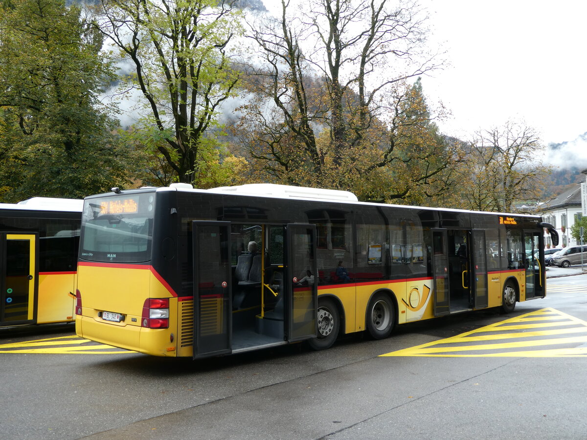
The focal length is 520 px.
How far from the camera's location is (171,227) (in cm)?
739

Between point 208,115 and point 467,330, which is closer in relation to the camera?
point 467,330

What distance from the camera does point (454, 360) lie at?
8.59m

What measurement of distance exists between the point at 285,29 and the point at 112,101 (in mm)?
10315

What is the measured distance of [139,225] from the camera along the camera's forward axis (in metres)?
7.63

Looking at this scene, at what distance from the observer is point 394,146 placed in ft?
86.5

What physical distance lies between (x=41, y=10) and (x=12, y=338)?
75.3ft

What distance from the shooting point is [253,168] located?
28.0m

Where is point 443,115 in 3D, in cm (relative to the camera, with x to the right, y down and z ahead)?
(745, -517, 2558)

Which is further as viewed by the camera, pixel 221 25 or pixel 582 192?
pixel 582 192

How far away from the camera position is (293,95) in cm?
2839

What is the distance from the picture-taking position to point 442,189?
87.7 ft

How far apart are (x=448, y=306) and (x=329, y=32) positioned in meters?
20.8

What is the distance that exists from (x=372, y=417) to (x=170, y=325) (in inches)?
123

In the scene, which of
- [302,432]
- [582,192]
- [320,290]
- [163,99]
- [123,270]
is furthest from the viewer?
[582,192]

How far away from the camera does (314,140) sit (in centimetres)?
2858

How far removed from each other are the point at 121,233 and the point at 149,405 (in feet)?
9.28

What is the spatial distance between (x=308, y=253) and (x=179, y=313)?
2746 mm

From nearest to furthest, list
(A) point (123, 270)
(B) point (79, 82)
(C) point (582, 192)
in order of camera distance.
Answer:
(A) point (123, 270) < (B) point (79, 82) < (C) point (582, 192)

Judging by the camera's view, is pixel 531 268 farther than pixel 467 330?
Yes

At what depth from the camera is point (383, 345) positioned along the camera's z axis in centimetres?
1016

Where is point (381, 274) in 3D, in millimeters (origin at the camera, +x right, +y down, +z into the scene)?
(1821, 1115, 10656)

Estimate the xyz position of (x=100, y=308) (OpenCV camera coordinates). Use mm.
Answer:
(-2988, 1364, 7980)
